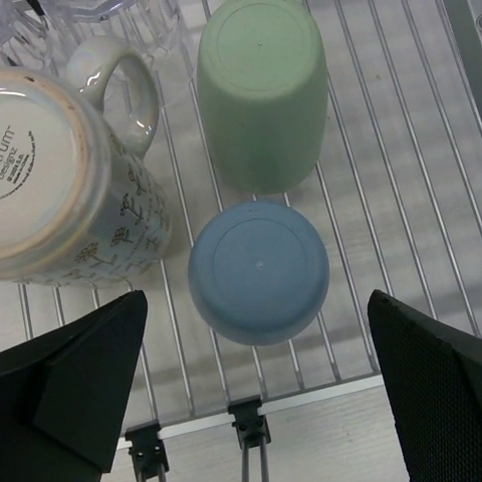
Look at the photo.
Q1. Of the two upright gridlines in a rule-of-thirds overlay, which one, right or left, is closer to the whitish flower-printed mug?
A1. Left.

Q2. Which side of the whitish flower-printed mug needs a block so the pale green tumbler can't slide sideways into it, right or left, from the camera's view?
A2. Right.

